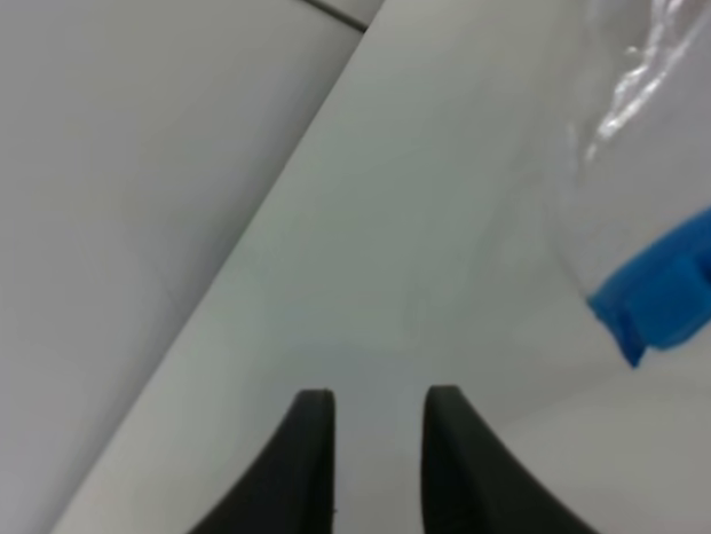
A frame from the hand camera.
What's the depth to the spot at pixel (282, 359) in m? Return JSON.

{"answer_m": 0.216}

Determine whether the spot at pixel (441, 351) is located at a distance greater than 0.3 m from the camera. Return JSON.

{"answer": false}

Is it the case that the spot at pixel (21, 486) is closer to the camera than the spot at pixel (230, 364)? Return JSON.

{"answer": false}

